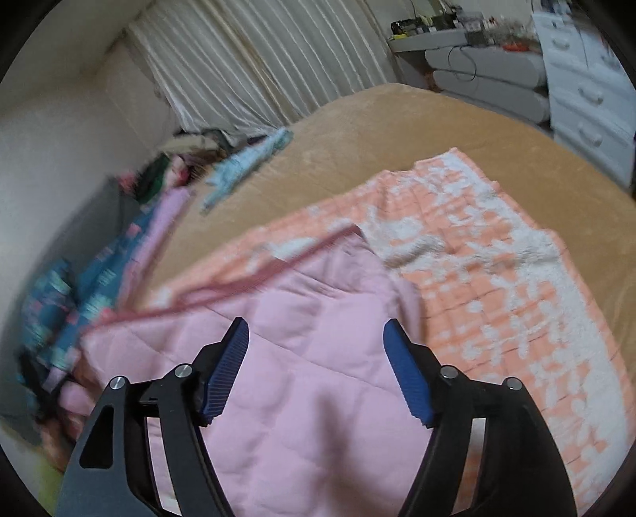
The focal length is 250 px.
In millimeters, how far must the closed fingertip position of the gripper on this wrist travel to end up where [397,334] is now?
45

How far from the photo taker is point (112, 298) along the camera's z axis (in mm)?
666

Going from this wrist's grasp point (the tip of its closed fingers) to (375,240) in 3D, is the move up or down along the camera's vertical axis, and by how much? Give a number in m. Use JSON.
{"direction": "up", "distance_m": 0.066}

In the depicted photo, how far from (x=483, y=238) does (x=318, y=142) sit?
2.395ft

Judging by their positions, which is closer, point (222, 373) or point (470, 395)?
point (470, 395)

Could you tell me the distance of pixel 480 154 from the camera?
36.7 cm

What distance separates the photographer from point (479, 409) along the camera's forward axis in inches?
2.21

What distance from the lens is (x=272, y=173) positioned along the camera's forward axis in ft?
2.71

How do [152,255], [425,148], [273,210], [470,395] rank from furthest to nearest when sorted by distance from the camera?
[152,255] > [273,210] > [425,148] > [470,395]

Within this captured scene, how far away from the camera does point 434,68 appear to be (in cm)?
130.2

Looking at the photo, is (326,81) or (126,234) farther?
(326,81)

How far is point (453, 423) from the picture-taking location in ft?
0.16

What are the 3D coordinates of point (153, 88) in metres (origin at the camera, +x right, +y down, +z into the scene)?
(-1.823, -1.931, 1.735)

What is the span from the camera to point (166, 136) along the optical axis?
2.15m

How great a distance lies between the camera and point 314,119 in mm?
1145

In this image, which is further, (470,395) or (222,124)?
(222,124)

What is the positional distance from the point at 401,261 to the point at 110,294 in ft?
3.18

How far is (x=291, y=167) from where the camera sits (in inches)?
30.72

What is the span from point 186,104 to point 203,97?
200mm

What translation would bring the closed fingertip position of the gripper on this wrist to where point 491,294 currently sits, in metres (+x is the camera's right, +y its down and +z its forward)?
(0.197, 0.001, 0.093)

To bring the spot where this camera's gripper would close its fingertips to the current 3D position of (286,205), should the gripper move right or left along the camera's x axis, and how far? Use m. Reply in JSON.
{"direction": "left", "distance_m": 0.076}

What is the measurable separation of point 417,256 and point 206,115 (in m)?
2.62

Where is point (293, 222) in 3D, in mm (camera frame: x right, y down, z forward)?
(-47, -80, 501)

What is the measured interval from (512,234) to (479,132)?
342 mm

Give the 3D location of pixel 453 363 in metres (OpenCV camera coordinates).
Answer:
(0.138, 0.103, 0.201)

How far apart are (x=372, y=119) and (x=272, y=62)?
184.9cm

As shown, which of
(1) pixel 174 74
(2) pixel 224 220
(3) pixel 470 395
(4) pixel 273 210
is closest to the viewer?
(3) pixel 470 395
